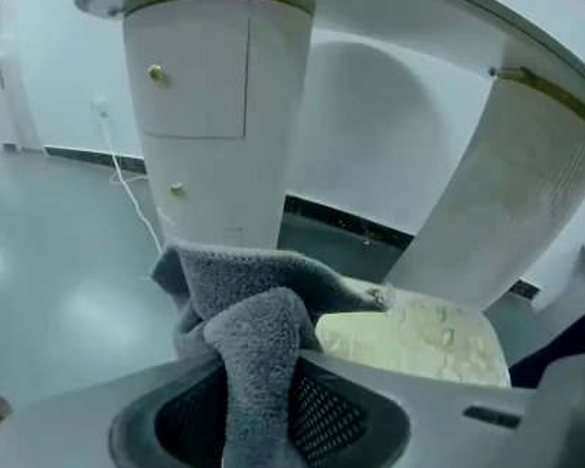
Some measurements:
the depth at the cloth at column 257, row 363?
8.3 centimeters
From where this photo was taken, how far away is pixel column 252, row 166?
41.2 centimeters
Distance of pixel column 74, row 199 from the lens?
84.5 centimeters
i need the depth for pixel column 242, row 216
48.1 centimeters
Say the depth of pixel column 212, row 265.
9.2 centimeters
How far from the camera would you say pixel column 366, row 114 is?
69.6 centimeters
